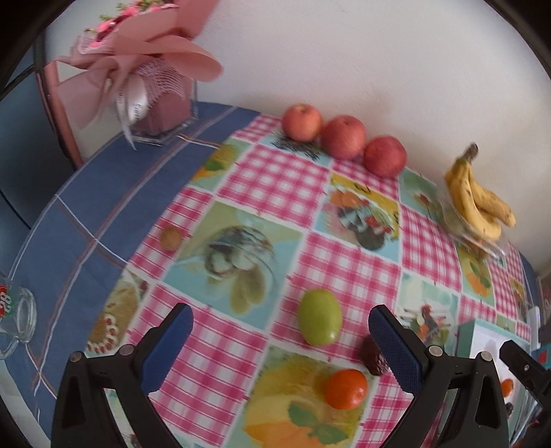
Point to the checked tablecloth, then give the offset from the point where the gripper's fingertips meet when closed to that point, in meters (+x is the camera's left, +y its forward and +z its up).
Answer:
(275,179), offset (0.004, 0.139, 0.118)

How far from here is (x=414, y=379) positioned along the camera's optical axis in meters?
0.05

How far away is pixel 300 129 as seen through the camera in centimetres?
30.7

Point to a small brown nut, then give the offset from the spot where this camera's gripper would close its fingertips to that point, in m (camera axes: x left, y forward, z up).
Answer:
[171,238], offset (0.108, 0.062, 0.039)

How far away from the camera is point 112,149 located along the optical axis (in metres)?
0.29

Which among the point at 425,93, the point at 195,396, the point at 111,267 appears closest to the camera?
the point at 195,396

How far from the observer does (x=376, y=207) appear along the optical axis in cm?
26.9

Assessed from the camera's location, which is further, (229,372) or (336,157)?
(336,157)

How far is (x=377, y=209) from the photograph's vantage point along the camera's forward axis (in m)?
0.27

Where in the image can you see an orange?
(345,389)

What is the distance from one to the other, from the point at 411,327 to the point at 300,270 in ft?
0.48

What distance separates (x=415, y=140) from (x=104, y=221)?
0.54m

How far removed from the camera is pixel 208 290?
19.1 centimetres

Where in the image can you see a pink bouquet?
[144, 69]

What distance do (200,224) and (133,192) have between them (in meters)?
0.13

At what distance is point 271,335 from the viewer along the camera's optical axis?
0.18 metres

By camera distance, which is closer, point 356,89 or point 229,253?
point 229,253

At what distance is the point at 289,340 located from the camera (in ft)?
0.58

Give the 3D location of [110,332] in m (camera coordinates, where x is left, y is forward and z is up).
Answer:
(0.171, 0.149, -0.091)

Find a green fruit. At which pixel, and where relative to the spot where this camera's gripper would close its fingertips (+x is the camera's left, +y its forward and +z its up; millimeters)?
[320,322], offset (-33, 27, -28)

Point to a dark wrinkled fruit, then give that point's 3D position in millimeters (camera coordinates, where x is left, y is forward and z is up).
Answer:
[373, 353], at (-83, 154, -97)

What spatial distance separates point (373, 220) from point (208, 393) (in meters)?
0.27

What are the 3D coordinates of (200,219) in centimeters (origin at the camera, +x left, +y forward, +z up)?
(8.9, 23.0, 2.6)
